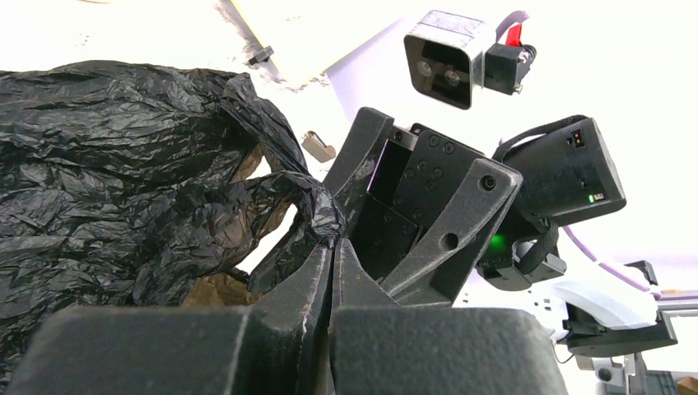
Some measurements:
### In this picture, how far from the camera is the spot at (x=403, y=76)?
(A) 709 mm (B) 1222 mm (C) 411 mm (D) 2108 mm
A

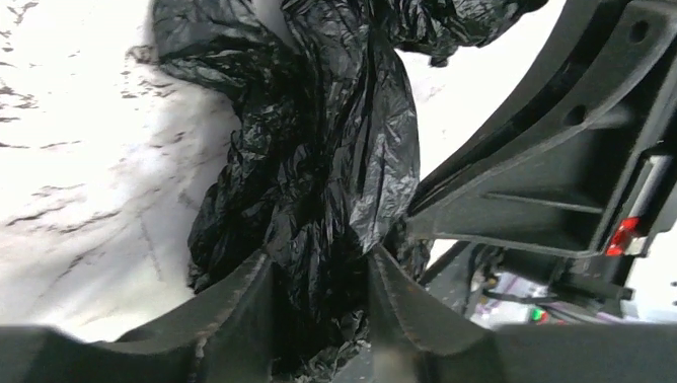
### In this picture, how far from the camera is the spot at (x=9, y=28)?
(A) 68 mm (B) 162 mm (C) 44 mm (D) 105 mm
D

